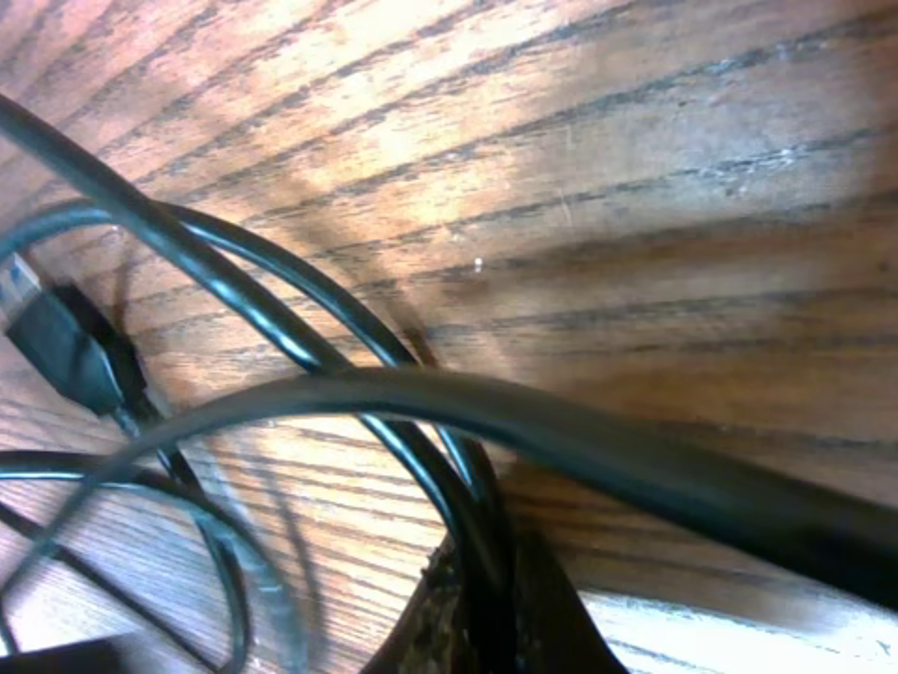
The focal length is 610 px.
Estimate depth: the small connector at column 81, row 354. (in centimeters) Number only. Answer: 13
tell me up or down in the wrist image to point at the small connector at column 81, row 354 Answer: up
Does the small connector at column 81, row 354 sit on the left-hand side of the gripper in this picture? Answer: Yes
